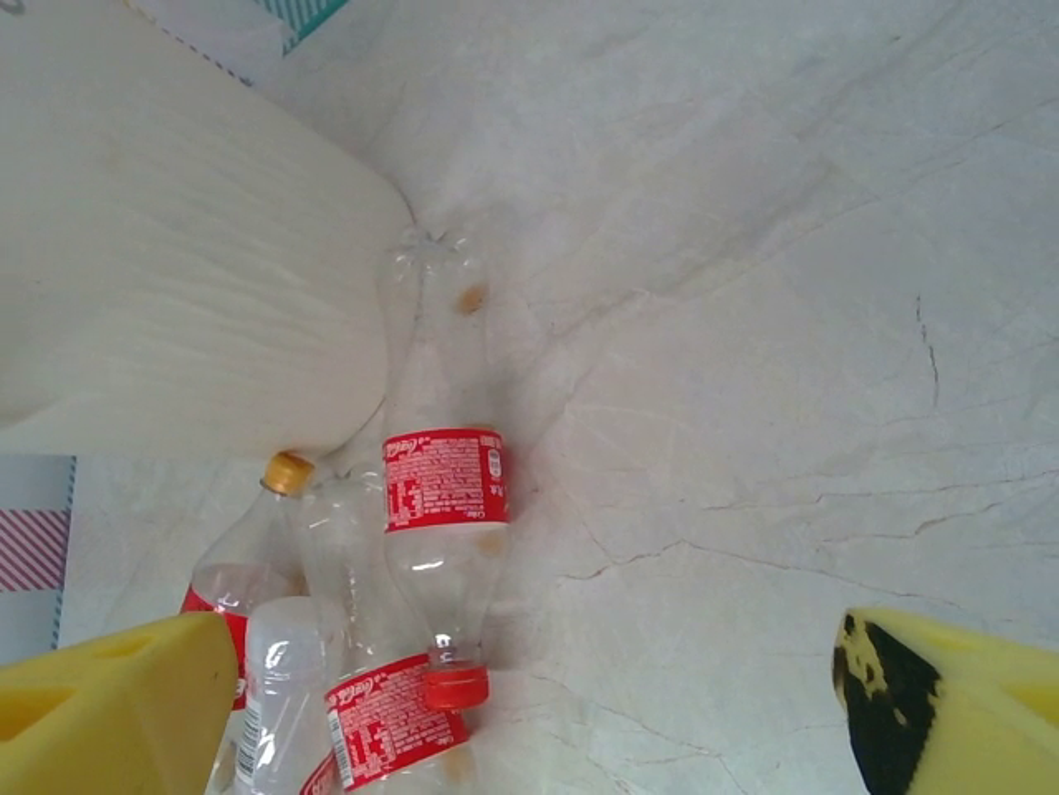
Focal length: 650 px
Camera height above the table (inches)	11
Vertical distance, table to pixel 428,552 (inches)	2
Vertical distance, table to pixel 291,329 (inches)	3
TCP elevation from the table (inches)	8
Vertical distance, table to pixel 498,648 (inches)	0
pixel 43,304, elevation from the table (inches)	8
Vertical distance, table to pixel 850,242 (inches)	0
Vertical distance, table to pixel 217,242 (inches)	5
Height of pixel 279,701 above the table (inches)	2
